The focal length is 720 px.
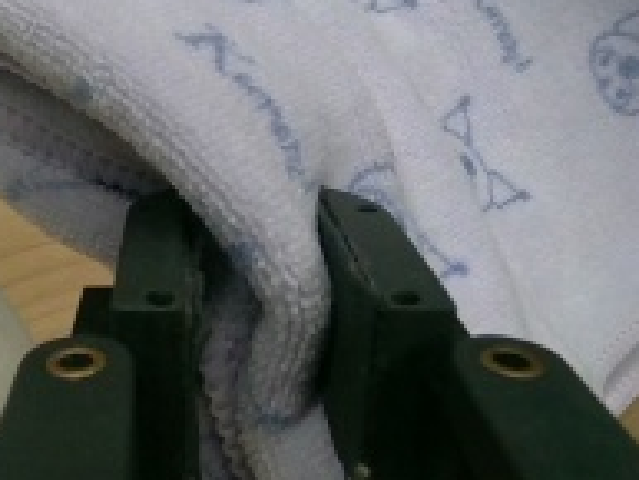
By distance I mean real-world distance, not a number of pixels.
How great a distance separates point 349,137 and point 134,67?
38 millimetres

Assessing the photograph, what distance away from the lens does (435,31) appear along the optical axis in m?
0.168

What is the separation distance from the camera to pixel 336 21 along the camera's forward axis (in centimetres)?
13.5

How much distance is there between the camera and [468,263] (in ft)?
0.406

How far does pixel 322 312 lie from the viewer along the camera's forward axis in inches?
3.58

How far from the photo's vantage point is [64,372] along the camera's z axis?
2.63 inches

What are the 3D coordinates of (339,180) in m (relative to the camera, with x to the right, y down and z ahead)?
(0.002, -0.008, 0.102)

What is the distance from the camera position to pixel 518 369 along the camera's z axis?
0.076 metres

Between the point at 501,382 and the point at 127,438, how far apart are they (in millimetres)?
35

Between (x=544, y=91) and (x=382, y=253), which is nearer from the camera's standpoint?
(x=382, y=253)

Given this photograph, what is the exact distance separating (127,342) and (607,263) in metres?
0.127

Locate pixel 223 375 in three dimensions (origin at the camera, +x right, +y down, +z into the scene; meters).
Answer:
(-0.013, 0.018, 0.094)

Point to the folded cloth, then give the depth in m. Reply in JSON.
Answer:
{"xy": [256, 292], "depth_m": 0.091}

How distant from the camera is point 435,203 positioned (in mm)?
127

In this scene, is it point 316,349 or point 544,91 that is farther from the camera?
point 544,91

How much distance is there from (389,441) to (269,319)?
0.020m

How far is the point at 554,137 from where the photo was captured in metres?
0.178

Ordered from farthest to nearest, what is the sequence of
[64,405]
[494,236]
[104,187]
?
1. [494,236]
2. [104,187]
3. [64,405]
